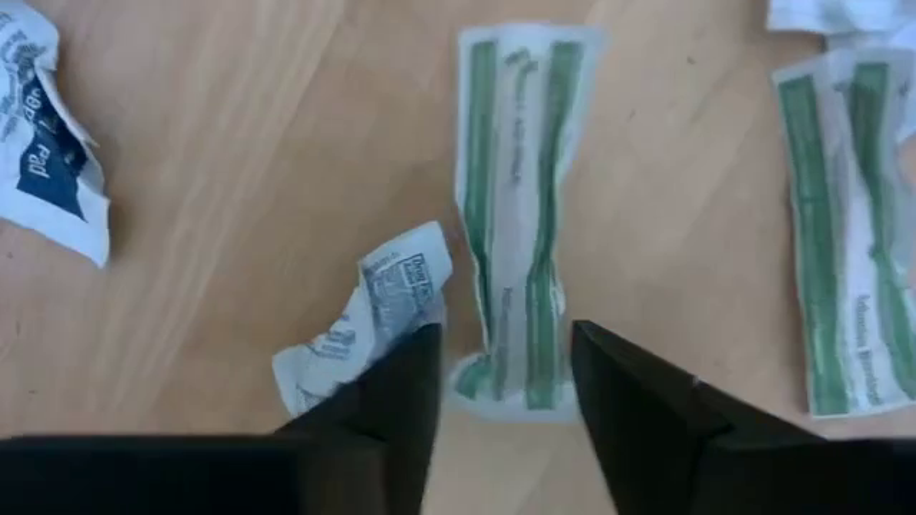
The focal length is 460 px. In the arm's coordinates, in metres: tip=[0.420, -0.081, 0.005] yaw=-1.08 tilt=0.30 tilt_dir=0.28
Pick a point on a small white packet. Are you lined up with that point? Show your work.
Small white packet: pixel (395, 302)
Spot straight below the gripper: (502, 337)
Gap right in the picture ≈ -0.025 m
Gap up in the picture ≈ 0.009 m
Picture right, in the arm's axes = (cos(yaw), sin(yaw)) = (cos(-1.08), sin(-1.08)) = (0.471, -0.882)
Picture up, in the arm's axes = (-sin(yaw), cos(yaw)) = (0.882, 0.471)
Move = gap right × picture right + gap up × picture up = -0.025 × (0.471, -0.882) + 0.009 × (0.882, 0.471) = (-0.004, 0.026) m
New position = tip + move = (0.420, -0.081) + (-0.004, 0.026) = (0.416, -0.055) m
Distance to move = √((-0.004)² + 0.026²) = 0.026 m
Lined up (within 0.02 m)? 0.026 ≥ 0.02, so no
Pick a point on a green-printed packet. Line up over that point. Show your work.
Green-printed packet: pixel (845, 90)
Spot straight below the gripper: (502, 337)
Gap right in the picture ≈ 0.079 m
Gap up in the picture ≈ 0.058 m
Picture right, in the arm's axes = (cos(yaw), sin(yaw)) = (cos(-1.08), sin(-1.08)) = (0.471, -0.882)
Picture up, in the arm's axes = (-sin(yaw), cos(yaw)) = (0.882, 0.471)
Move = gap right × picture right + gap up × picture up = 0.079 × (0.471, -0.882) + 0.058 × (0.882, 0.471) = (0.088, -0.042) m
New position = tip + move = (0.420, -0.081) + (0.088, -0.042) = (0.508, -0.123) m
Distance to move = √(0.088² + (-0.042)²) = 0.098 m
Already lined up (within 0.02 m)? 0.098 ≥ 0.02, so no
